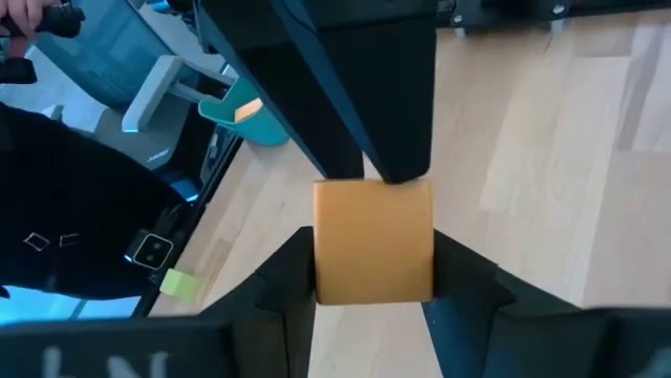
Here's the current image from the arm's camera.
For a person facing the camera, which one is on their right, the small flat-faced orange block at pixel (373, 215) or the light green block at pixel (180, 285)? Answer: the light green block
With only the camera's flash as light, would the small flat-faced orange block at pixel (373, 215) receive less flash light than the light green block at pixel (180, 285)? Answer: no
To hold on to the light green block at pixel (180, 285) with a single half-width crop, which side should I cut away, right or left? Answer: right
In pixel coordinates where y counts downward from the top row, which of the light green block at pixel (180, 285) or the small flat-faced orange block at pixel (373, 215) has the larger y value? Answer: the light green block
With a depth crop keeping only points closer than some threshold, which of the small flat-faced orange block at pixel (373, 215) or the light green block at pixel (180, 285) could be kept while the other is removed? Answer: the small flat-faced orange block
